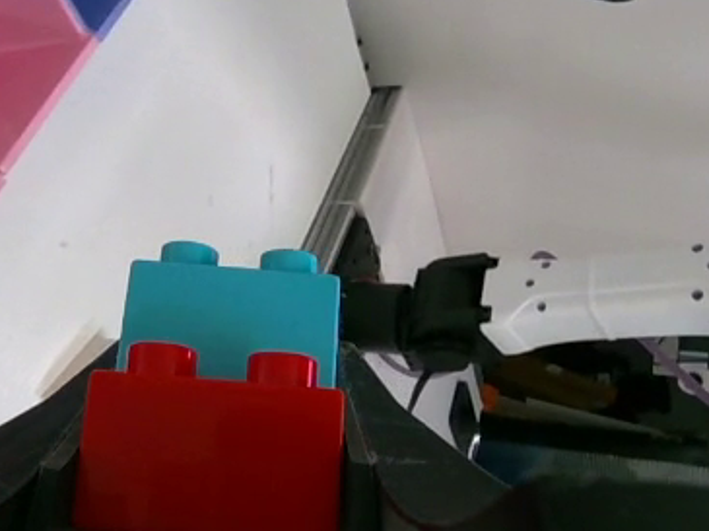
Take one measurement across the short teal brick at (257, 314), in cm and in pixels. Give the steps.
Real size ≈ 3.1 cm
Edge pixels: (125, 304), (338, 321)
Size in the image = √((338 - 125)² + (321 - 304)²) = 214 px
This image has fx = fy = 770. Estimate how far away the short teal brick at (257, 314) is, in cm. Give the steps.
Depth = focal length · real size / size in the image = 770 · 3.1 / 214 = 11.2 cm
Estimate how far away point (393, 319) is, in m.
0.640
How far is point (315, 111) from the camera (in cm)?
65.2
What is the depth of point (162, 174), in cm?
46.1
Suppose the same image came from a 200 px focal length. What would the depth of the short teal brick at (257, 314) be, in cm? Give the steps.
Depth = focal length · real size / size in the image = 200 · 3.1 / 214 = 2.9 cm
